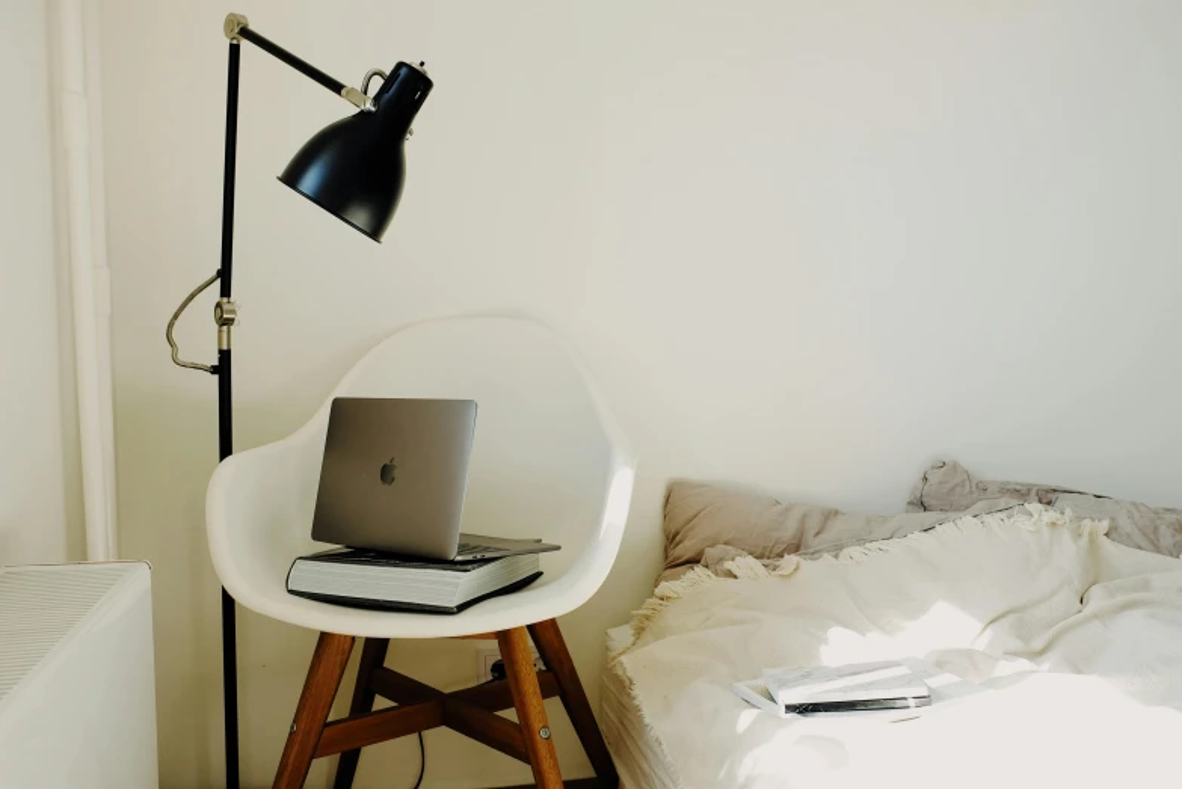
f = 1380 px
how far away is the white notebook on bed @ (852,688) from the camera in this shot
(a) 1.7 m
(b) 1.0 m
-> (a) 1.7 m
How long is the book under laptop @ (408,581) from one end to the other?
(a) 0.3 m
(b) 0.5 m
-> (a) 0.3 m
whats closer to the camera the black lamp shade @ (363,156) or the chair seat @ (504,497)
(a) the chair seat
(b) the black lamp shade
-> (b) the black lamp shade
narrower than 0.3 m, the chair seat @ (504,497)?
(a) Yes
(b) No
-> (b) No
